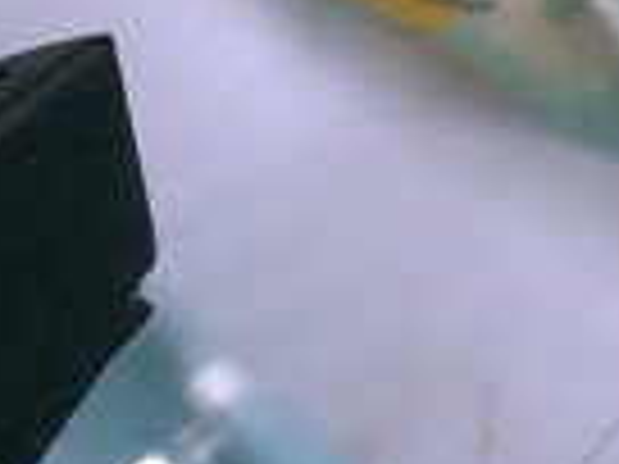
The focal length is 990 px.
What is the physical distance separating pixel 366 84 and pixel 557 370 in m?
0.075

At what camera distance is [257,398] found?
0.198 m

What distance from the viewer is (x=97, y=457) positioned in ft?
0.631

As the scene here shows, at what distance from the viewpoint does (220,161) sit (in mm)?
215

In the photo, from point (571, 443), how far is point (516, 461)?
0.011 metres

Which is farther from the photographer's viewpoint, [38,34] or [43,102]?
[38,34]

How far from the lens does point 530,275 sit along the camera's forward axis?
0.203m

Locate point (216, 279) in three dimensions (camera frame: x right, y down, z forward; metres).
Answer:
(-0.017, 0.009, 0.206)

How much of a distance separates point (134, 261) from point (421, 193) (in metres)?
0.126

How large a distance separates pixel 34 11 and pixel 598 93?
0.399 feet

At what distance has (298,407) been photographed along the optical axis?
7.72 inches

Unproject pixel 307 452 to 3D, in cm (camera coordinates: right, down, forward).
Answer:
(0.1, 4.1, 19.3)

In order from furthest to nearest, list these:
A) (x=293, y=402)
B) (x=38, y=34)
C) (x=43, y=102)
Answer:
1. (x=38, y=34)
2. (x=293, y=402)
3. (x=43, y=102)

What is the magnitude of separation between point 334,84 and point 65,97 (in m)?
0.144

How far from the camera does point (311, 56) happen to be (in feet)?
0.732

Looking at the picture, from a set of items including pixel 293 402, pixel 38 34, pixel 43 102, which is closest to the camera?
pixel 43 102

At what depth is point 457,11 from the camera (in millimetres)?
194

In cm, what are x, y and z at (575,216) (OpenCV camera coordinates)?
(5.7, -0.3, 20.7)

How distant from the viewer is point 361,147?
215 mm

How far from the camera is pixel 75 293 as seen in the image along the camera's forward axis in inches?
3.29

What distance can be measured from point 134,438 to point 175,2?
95 mm

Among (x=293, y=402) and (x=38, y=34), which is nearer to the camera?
(x=293, y=402)
